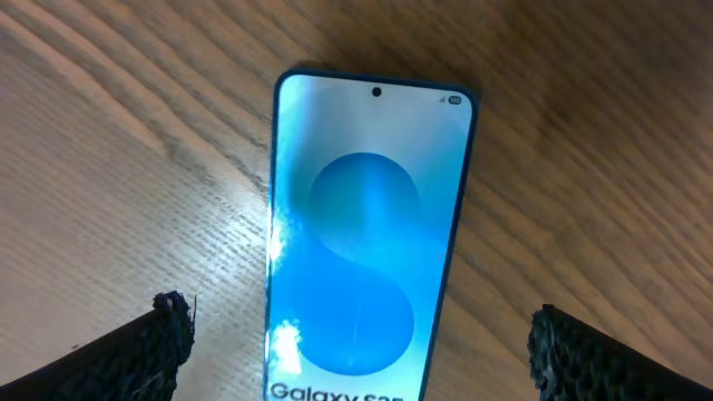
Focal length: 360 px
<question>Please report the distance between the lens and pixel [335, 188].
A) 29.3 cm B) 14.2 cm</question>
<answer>B</answer>
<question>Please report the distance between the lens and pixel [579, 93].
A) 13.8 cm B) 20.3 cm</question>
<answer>A</answer>
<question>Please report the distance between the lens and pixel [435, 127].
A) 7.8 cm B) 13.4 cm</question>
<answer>B</answer>
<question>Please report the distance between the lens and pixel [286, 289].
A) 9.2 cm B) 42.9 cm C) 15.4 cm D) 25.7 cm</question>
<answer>C</answer>
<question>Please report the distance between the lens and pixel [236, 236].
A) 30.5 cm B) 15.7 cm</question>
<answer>B</answer>
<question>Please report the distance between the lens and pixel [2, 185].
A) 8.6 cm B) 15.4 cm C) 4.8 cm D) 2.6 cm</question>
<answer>B</answer>
